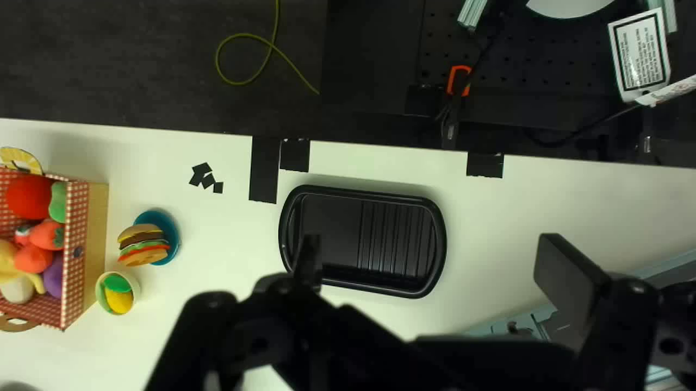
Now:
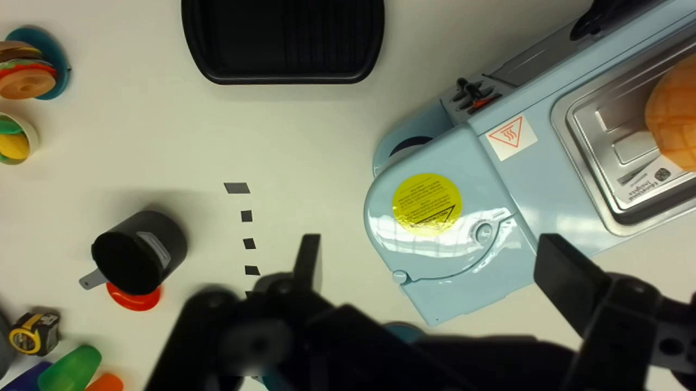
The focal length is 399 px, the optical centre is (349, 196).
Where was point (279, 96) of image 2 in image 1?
[348, 293]
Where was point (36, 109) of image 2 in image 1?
[146, 271]
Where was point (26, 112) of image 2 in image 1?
[138, 273]
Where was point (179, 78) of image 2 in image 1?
[266, 266]
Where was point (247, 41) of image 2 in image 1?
[328, 247]
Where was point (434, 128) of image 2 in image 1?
hidden
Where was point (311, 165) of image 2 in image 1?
hidden
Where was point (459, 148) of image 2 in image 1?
out of view
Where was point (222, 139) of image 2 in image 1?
hidden
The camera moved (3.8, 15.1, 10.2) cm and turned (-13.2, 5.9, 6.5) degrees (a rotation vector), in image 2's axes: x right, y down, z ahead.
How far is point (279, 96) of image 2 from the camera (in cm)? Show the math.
Match in image 1: (348, 293)
Lens distortion: small
With the camera's turn undone = (348, 293) rotated by (13.2, -5.9, -6.5) degrees = (313, 201)
Parallax in y = 201 - 96 = 105 px
Pixels from centre = 201 - 196 = 5 px
Depth = (focal length · move down - pixels from centre · move ahead) / parallax = (399 · 15.1 - 5 · 10.2) / 105 = (6024.9 - 51) / 105 = 5973.9 / 105 = 56.9 cm
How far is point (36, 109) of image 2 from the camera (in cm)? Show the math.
Match in image 1: (146, 271)
Lens distortion: small
With the camera's turn undone = (146, 271) rotated by (13.2, -5.9, -6.5) degrees = (102, 206)
Parallax in y = 206 - 109 = 97 px
Pixels from centre = 206 - 196 = 10 px
Depth = (focal length · move down - pixels from centre · move ahead) / parallax = (399 · 15.1 - 10 · 10.2) / 97 = (6024.9 - 102) / 97 = 5922.9 / 97 = 61.1 cm
